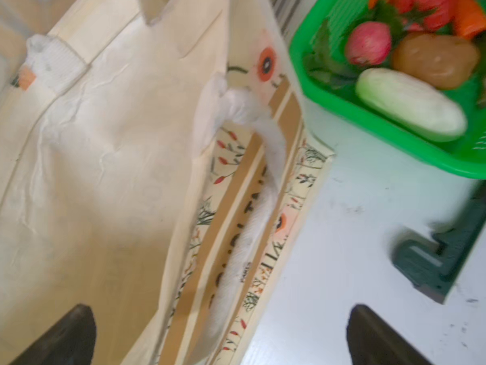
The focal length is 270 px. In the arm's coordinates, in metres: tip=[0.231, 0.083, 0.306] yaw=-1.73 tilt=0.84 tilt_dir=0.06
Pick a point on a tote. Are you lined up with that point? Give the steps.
Tote: at (86, 155)
Where the gripper would land if it went straight down: (270, 284)
Offset right in the image ≈ -0.151 m
Offset up in the image ≈ 0.112 m
Image right, in the arm's axes = (cos(yaw), sin(yaw)) = (cos(-1.73), sin(-1.73)) = (-0.159, -0.987)
Image up, in the arm's axes = (-sin(yaw), cos(yaw)) = (0.987, -0.159)
Move = offset right × image right + offset up × image up = -0.151 × (-0.159, -0.987) + 0.112 × (0.987, -0.159) = (0.135, 0.131) m
Goal = tip + move = (0.231, 0.083) + (0.135, 0.131) = (0.366, 0.214) m
Length of the move = √(0.135² + 0.131²) = 0.188 m
Lined up (within 0.02 m)? 0.188 ≥ 0.02, so no
